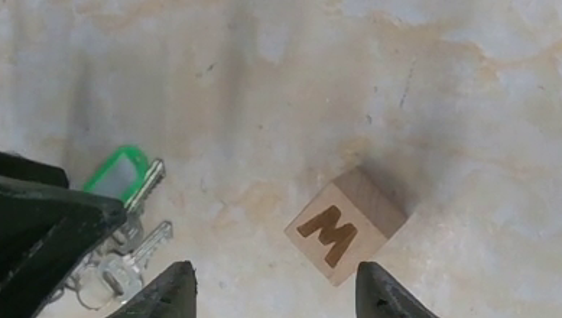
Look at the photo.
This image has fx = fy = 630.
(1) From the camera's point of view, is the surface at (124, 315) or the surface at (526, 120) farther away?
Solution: the surface at (526, 120)
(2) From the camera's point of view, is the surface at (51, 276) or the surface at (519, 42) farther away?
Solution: the surface at (51, 276)
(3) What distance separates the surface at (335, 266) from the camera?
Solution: 9.0 in
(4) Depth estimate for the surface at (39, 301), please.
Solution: 9.8 in
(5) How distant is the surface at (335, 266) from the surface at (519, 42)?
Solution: 4.1 in
